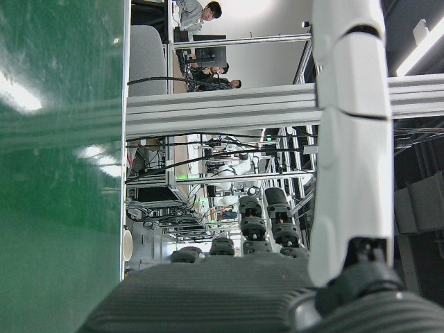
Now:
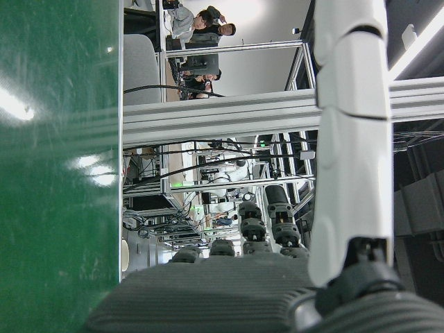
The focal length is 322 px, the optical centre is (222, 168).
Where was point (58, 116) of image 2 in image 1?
[62, 105]
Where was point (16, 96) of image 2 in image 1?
[19, 84]
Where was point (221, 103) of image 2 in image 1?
[227, 95]
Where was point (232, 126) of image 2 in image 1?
[237, 119]
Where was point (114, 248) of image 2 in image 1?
[117, 238]
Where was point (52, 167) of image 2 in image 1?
[55, 156]
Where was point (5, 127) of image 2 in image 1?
[9, 115]
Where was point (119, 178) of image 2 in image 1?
[123, 169]
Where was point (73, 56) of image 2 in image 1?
[78, 46]
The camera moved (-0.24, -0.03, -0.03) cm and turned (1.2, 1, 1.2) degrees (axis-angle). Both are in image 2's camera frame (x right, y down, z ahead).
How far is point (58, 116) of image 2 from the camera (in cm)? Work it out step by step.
In image 1: (62, 105)
Lens distortion: small
With the camera's turn undone = (62, 105) rotated by (-1.2, -1, -1.2) degrees = (54, 115)
Parallax in x = 54 - 58 = -4 px, too small to triangulate
Depth by eye ≈ 21.3 cm
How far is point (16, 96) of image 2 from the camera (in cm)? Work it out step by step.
In image 1: (19, 84)
Lens distortion: small
With the camera's turn undone = (19, 84) rotated by (-1.2, -1, -1.2) degrees = (10, 95)
Parallax in x = 10 - 16 = -6 px, too small to triangulate
Depth by eye ≈ 16.4 cm
